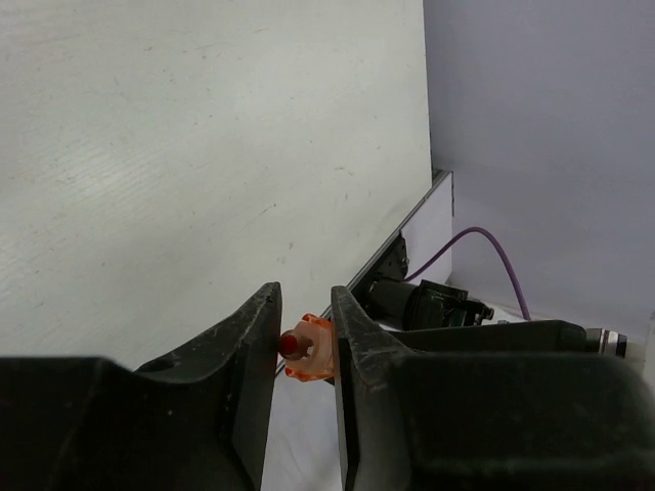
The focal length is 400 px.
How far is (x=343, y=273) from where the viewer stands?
47.7 cm

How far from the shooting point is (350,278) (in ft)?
1.622

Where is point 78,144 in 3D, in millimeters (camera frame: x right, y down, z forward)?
(-132, -57, 217)

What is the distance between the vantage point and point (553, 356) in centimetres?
3.5

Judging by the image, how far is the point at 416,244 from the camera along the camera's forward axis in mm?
637

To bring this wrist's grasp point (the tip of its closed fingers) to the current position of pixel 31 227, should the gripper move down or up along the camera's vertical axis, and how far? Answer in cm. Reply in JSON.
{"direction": "up", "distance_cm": 2.8}

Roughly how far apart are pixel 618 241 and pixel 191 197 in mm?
624

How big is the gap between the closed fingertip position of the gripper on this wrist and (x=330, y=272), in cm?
30.4

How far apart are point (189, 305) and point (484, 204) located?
0.556 metres

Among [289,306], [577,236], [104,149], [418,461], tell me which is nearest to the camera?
[418,461]

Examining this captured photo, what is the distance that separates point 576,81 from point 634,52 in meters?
0.060

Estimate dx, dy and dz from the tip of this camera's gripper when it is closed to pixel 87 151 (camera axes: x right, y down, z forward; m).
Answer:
(-0.124, -0.071, 0.072)

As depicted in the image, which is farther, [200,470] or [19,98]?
[19,98]

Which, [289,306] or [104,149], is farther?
[289,306]

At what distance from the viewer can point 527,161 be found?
60.3 centimetres

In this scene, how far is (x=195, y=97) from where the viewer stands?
0.270 m

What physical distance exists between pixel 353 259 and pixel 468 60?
0.336 m

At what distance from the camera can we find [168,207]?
0.886ft

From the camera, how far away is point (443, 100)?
0.619 metres

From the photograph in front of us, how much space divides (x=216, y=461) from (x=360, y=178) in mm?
417

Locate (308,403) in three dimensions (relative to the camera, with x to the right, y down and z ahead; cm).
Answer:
(-1.3, 18.2, 47.3)

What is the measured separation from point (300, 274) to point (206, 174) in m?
0.155

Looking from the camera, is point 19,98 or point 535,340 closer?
point 535,340

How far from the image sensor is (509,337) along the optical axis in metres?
0.158

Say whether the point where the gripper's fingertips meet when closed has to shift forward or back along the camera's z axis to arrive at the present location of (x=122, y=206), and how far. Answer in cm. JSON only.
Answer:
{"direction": "forward", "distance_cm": 9.4}

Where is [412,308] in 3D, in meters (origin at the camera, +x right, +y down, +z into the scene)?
(0.111, 0.071, 0.481)

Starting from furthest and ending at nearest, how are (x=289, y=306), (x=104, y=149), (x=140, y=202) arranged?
1. (x=289, y=306)
2. (x=140, y=202)
3. (x=104, y=149)
